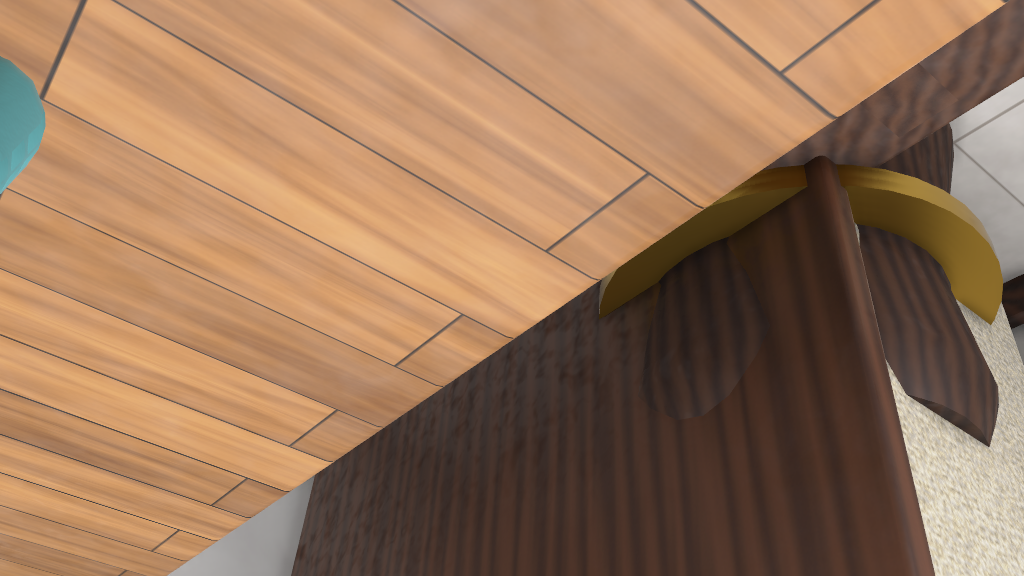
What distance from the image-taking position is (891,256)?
1.148 meters

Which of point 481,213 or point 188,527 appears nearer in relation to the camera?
point 481,213

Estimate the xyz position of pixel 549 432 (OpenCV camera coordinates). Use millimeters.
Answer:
(59, 227, 1363)

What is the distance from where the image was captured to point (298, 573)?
1.918m

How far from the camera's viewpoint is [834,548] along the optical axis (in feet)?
2.834

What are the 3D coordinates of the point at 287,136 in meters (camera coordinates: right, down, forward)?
(-0.125, -0.084, 0.482)

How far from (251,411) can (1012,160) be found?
1.377 meters

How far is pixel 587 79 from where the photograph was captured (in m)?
0.436

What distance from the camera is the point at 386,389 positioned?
685 millimetres

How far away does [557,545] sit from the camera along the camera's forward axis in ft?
4.010

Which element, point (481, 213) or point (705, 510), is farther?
point (705, 510)

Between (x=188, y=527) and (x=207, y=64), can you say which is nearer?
(x=207, y=64)

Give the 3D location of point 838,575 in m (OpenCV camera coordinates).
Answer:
(0.319, 0.281, 0.847)

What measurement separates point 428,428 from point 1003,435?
0.996m

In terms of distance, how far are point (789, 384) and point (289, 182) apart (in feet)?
2.275

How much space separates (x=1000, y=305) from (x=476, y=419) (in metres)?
0.895

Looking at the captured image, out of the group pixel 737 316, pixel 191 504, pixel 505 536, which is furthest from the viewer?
pixel 505 536

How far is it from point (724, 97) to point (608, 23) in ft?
0.242

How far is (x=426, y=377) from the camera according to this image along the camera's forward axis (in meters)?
0.667

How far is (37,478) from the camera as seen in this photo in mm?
871

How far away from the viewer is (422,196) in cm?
51.1

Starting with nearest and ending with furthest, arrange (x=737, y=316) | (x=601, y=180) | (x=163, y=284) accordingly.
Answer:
1. (x=601, y=180)
2. (x=163, y=284)
3. (x=737, y=316)

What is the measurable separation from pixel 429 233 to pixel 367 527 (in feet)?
4.365
